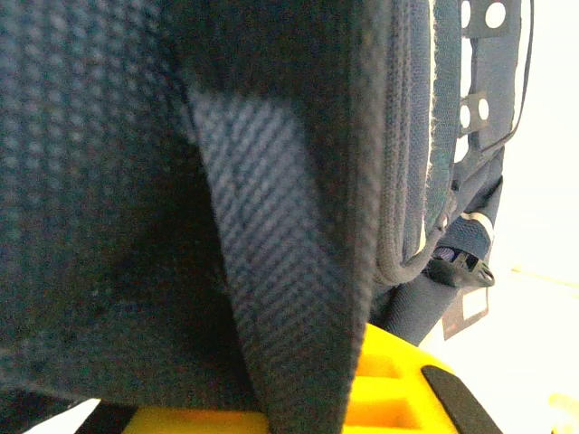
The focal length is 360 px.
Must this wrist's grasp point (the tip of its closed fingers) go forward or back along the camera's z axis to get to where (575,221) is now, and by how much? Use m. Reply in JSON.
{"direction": "forward", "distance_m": 0.490}

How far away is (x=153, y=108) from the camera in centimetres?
4.6

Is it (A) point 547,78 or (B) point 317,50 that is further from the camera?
(A) point 547,78

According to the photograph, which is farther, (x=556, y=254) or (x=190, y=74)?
(x=556, y=254)

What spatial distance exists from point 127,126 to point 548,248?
0.82m

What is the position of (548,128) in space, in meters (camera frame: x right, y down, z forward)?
(0.364, -0.121, 0.490)

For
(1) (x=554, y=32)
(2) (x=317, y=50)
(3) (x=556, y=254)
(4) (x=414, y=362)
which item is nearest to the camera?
(2) (x=317, y=50)

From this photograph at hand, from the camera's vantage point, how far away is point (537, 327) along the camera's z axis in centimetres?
69.3

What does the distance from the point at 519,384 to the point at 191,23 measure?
2.658ft

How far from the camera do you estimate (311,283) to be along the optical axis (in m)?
0.05

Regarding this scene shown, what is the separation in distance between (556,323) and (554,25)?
562 mm

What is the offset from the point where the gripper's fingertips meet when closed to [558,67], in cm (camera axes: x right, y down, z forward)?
(32.6, -20.9, 32.9)

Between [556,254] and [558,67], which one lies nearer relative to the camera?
[558,67]

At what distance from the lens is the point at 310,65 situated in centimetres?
4.5

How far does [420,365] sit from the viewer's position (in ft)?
0.21

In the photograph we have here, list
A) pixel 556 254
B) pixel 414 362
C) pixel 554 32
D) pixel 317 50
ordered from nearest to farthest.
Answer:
pixel 317 50, pixel 414 362, pixel 554 32, pixel 556 254

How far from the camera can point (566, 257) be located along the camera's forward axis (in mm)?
661

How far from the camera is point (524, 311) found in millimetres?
724

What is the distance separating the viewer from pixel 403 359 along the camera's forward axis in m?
0.07

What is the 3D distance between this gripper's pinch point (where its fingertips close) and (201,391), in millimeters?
42

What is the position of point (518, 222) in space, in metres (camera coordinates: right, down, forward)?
(0.440, 0.014, 0.670)

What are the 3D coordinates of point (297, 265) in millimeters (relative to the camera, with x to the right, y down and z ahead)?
(1, 7, 53)

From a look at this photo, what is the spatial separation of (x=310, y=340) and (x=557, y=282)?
878 mm

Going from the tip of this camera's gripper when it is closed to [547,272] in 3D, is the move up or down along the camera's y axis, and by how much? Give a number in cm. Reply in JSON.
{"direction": "down", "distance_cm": 8.9}

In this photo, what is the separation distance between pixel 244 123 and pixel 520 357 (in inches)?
32.15

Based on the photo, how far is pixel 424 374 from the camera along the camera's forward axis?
6.0cm

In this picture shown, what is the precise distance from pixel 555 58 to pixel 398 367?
1.672 ft
